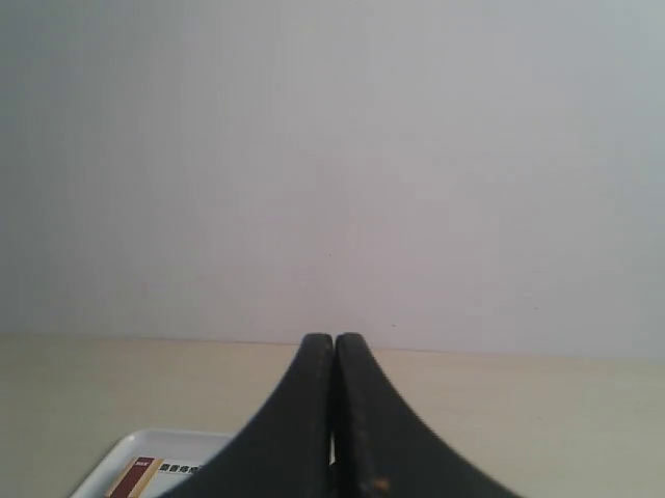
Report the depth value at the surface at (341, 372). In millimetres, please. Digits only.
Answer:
97
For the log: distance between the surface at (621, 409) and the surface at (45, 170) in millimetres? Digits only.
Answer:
879
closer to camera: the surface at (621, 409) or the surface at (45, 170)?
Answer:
surface at (621, 409)
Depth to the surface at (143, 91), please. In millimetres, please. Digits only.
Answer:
727
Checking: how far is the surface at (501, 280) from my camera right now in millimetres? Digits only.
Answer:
727
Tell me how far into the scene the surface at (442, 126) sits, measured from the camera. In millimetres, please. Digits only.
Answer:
668
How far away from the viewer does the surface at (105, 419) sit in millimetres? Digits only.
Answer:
680
